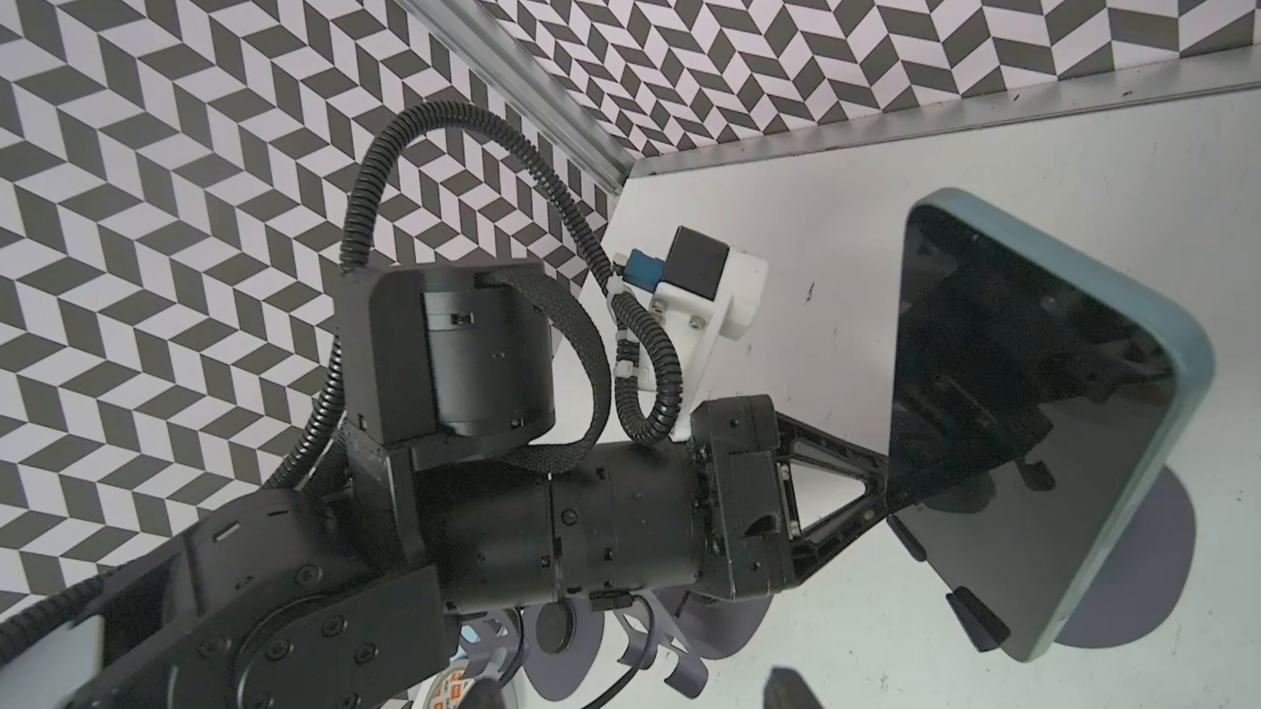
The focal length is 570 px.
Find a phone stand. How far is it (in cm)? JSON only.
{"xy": [1154, 546], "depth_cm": 22.0}
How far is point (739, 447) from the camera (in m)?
0.20
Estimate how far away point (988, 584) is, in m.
0.19
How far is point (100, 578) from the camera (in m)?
0.18
